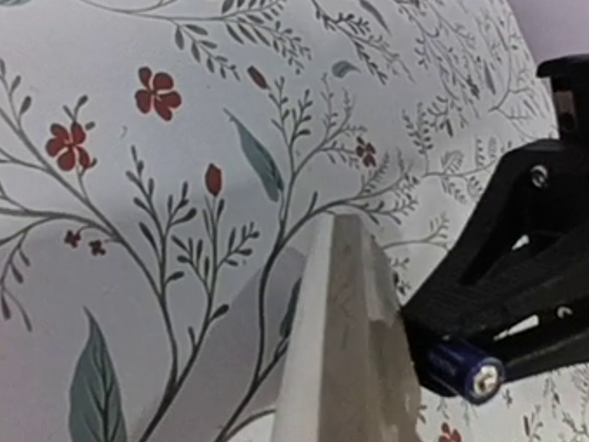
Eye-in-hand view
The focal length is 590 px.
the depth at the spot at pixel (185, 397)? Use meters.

0.138 m.

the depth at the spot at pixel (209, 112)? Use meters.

0.177 m.

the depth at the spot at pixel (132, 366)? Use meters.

0.130 m.

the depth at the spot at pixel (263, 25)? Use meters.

0.212 m.

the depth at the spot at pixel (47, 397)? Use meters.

0.112 m.

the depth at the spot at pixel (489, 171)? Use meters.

0.353 m.

